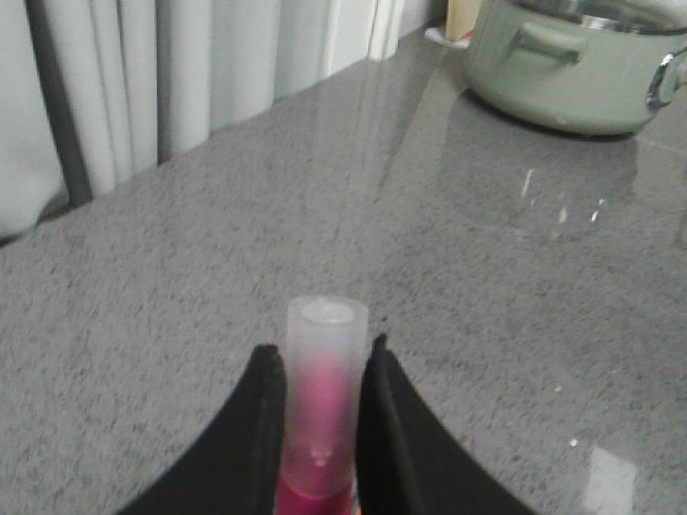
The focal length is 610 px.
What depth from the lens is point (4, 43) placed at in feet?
1.224

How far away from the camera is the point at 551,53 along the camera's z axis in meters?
0.647

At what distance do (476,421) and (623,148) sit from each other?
48.0cm

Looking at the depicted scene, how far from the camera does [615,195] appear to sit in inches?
24.51

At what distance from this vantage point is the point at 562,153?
684 mm

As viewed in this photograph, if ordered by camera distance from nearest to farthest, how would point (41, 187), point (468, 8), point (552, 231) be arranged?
1. point (41, 187)
2. point (552, 231)
3. point (468, 8)

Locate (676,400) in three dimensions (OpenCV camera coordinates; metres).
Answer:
(0.215, 0.092, 0.411)

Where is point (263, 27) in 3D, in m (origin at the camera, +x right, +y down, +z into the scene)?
(-0.080, -0.231, 0.601)

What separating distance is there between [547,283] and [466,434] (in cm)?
17.5

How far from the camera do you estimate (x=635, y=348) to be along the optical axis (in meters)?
0.444

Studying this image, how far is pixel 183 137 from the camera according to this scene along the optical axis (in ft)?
1.829

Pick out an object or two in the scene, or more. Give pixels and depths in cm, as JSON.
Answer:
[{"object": "grey-green lidded pot", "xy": [575, 50], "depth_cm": 63.3}]

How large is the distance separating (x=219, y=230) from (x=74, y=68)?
0.155 m

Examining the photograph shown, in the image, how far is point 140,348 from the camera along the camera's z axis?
373 millimetres

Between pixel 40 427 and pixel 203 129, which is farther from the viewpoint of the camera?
pixel 203 129

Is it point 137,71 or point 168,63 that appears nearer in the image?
point 137,71

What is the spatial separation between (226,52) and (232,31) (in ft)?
0.068

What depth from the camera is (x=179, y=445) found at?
326mm
